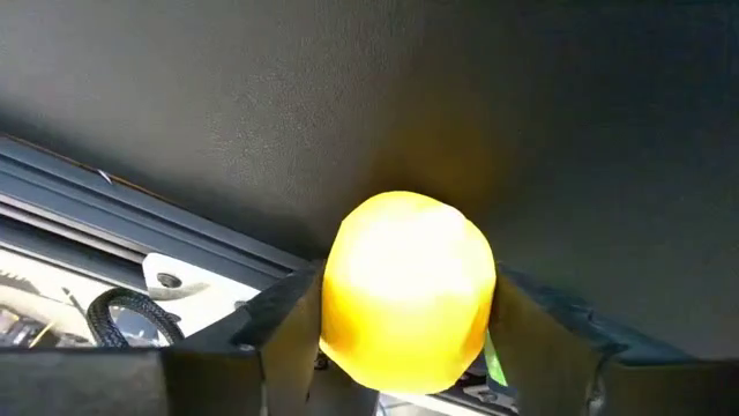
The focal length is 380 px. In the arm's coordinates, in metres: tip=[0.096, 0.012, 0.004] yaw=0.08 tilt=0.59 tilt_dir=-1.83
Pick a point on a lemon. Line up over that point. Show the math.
Lemon: at (407, 290)
Spot straight below the gripper: (407, 277)
Error right in the image ≈ 0.001 m
Error up in the image ≈ 0.018 m (measured in the arm's xy plane; from this camera angle, the point appears below the landing spot)
Image right, in the arm's axes = (cos(yaw), sin(yaw)) = (cos(0.08), sin(0.08)) = (0.997, 0.080)
Image up, in the arm's axes = (-sin(yaw), cos(yaw)) = (-0.080, 0.997)
Move = error right · image right + error up · image up = 0.001 · (0.997, 0.080) + 0.018 · (-0.080, 0.997) = (0.000, 0.018) m
New position = tip + move = (0.096, 0.012) + (0.000, 0.018) = (0.096, 0.030) m
Length of the move = √(0.000² + 0.018²) = 0.018 m
Lined up already (within 0.02 m)? 0.018 < 0.02, so yes
